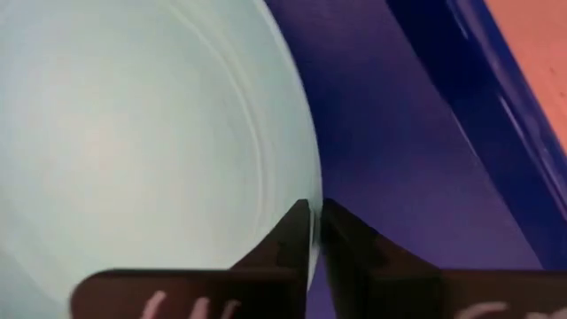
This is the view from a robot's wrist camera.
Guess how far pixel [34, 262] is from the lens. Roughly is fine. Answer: 19cm
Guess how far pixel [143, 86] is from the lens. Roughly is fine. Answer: 14cm
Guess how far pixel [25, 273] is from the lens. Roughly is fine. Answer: 19cm
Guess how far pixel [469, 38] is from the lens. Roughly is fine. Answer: 10cm
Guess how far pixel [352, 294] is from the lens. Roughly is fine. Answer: 7cm
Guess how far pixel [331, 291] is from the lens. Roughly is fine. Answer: 9cm
